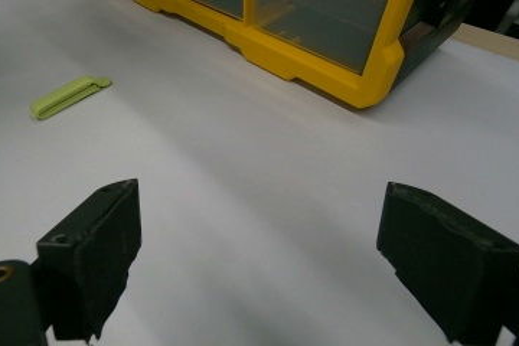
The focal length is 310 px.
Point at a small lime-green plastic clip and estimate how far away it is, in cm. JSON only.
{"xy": [85, 85], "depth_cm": 25.7}
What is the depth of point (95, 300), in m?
0.068
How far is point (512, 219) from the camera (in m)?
0.177
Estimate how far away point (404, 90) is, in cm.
25.7
